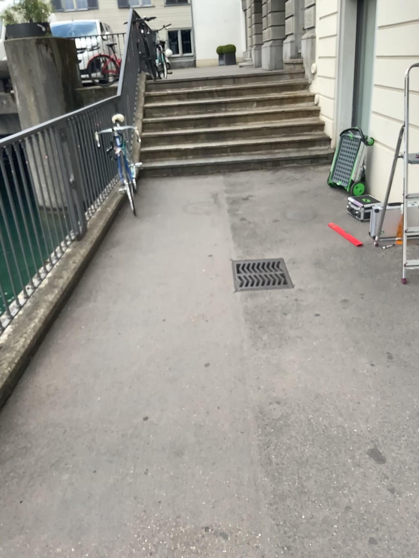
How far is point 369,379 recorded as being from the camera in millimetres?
2348

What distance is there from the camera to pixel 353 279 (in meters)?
3.44

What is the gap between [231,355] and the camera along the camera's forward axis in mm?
2639

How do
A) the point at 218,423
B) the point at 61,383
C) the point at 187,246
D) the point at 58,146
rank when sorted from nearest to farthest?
1. the point at 218,423
2. the point at 61,383
3. the point at 58,146
4. the point at 187,246

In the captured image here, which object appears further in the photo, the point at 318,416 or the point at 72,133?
the point at 72,133

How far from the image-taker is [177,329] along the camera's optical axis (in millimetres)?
2932

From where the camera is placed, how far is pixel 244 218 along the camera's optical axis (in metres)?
4.86

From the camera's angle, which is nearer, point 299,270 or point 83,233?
point 299,270

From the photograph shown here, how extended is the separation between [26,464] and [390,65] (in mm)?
4349

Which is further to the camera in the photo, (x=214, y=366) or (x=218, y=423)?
(x=214, y=366)

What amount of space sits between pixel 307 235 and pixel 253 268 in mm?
886

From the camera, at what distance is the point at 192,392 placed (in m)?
2.35

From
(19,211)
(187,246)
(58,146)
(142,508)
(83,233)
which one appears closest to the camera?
(142,508)

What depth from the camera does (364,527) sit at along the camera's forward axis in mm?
1622

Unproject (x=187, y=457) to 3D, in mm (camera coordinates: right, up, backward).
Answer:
(-87, -770, -1951)

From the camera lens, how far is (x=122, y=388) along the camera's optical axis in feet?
7.91

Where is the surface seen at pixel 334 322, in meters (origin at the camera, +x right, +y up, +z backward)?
(0.77, -0.31, -2.89)

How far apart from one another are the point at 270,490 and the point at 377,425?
23.6 inches

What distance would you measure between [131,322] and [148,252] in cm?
122

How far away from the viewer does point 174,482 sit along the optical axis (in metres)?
1.84

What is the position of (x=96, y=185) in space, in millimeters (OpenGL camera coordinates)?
(-1146, 894, -4777)

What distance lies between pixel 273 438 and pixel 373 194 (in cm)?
364

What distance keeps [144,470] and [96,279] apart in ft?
6.70
